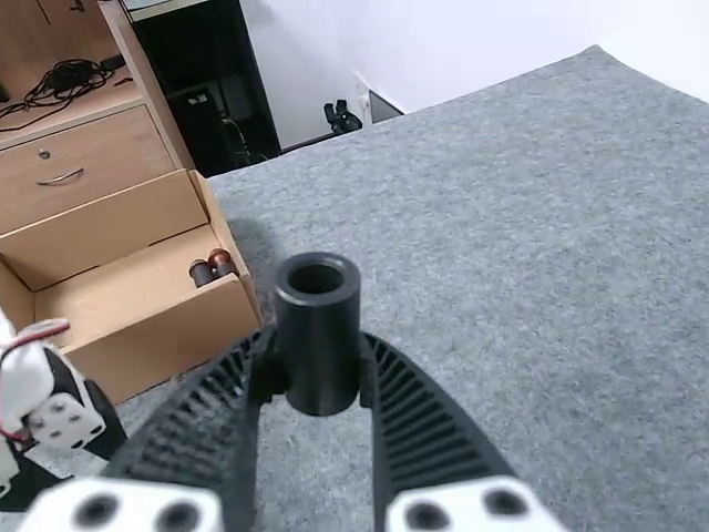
### Depth of the upright black sleeve from the viewer?
11.4 cm

### Does the upright black sleeve surpass 1 cm in width? Answer yes or no.
yes

### Measure the upright black sleeve for me, longest side.
4.3 cm

